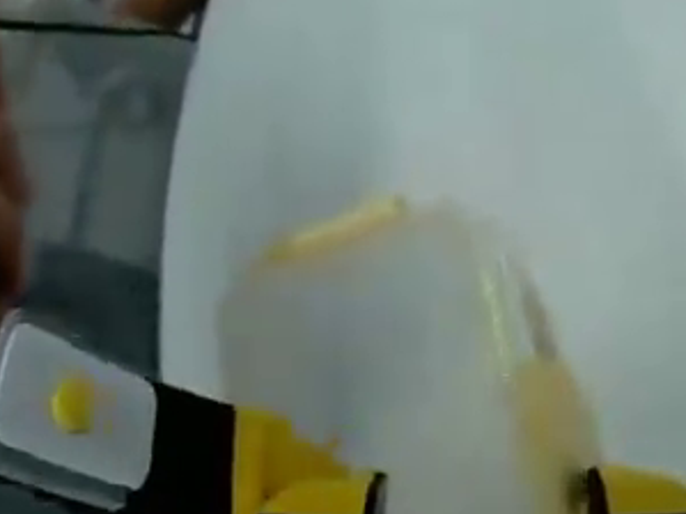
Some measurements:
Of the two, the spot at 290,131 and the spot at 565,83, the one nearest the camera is the spot at 565,83.
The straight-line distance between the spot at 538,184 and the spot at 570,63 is 0.068 metres.
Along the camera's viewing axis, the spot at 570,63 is 0.206 metres out.
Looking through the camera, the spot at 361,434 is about 0.217 metres away.
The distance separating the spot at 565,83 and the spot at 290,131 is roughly 0.164 metres.
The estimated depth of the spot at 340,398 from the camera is 0.228 metres.
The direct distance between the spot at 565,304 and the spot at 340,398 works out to 0.114 metres.
